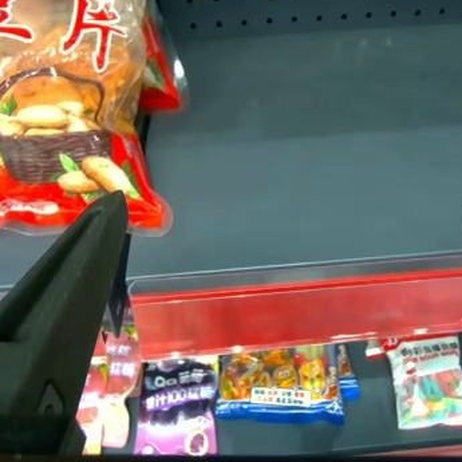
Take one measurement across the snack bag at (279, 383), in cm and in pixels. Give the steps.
Physical size ≈ 14.6 cm
Opposite edges: (222, 382), (338, 385)
Size in the image = √((338 − 222)² + (385 − 382)²) = 116 px
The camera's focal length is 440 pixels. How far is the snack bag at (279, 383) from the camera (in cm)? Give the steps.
Distance from the camera = focal length × physical size / size in the image = 440 × 14.6 / 116 = 55.4 cm
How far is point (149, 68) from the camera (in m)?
0.33
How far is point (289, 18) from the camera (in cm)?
41.5
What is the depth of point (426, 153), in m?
0.30
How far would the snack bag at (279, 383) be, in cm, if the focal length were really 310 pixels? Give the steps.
Distance from the camera = focal length × physical size / size in the image = 310 × 14.6 / 116 = 39.0 cm
